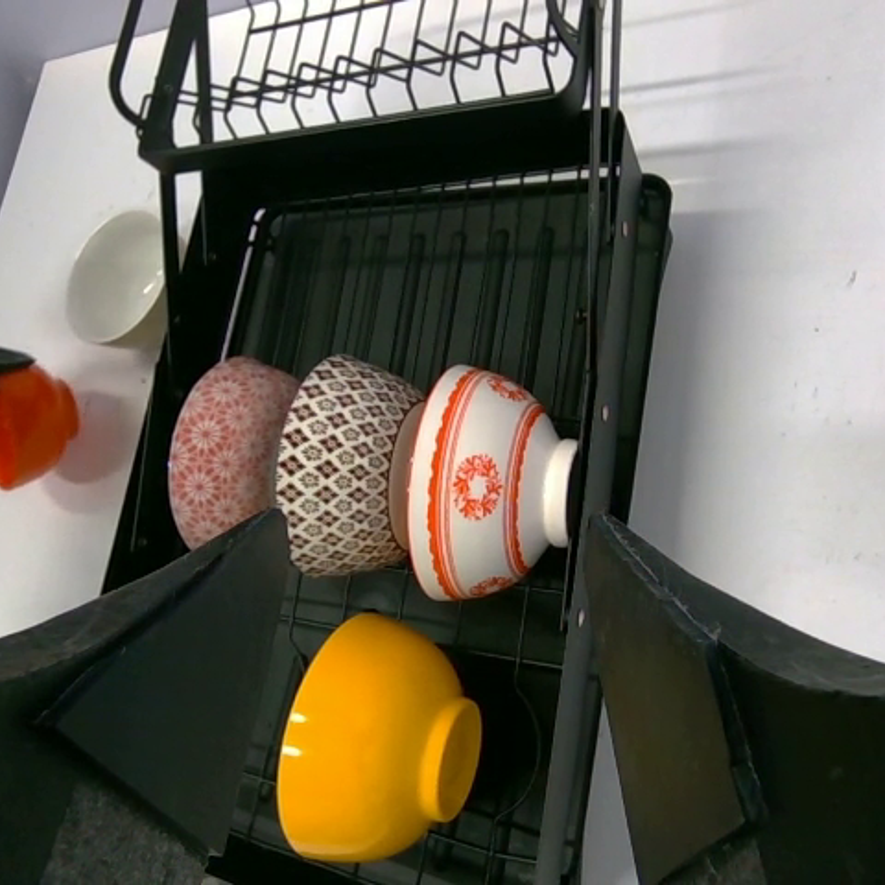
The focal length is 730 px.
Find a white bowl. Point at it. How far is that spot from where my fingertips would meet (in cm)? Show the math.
Where the fingertips would meet: at (431, 527), depth ≈ 14.9 cm
White bowl: at (489, 471), depth ≈ 30.3 cm
Forward = object depth - fingertip depth = 30.3 - 14.9 = 15.4 cm
Right of the fingertips ≈ 1.9 cm
Down from the fingertips ≈ -0.4 cm
Distance = √(forward² + right² + down²) = √(15.4² + 1.9² + (-0.4)²) = 15.5 cm
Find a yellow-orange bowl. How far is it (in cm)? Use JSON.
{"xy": [382, 736], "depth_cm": 30.0}
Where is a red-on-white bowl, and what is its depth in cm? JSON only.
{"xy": [227, 432], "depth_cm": 35.9}
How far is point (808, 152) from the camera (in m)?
0.420
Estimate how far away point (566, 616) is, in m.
0.322
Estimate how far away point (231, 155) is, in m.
0.421
